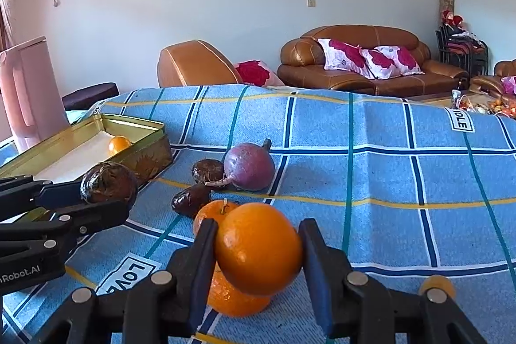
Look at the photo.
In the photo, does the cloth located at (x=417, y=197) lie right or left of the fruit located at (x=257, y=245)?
Right

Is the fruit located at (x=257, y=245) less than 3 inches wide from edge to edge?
Yes

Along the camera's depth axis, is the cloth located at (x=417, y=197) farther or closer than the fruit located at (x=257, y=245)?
Farther

